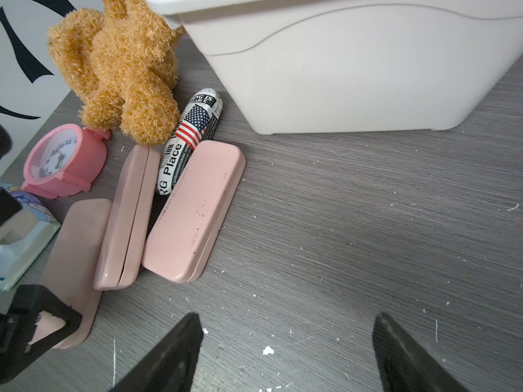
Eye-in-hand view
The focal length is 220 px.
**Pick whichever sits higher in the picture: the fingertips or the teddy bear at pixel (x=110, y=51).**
the teddy bear at pixel (x=110, y=51)

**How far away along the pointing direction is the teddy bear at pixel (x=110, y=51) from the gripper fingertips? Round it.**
about 0.32 meters

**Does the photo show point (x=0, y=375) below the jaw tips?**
yes

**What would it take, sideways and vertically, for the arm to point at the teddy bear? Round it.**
0.28 meters to the left; 0.12 meters up

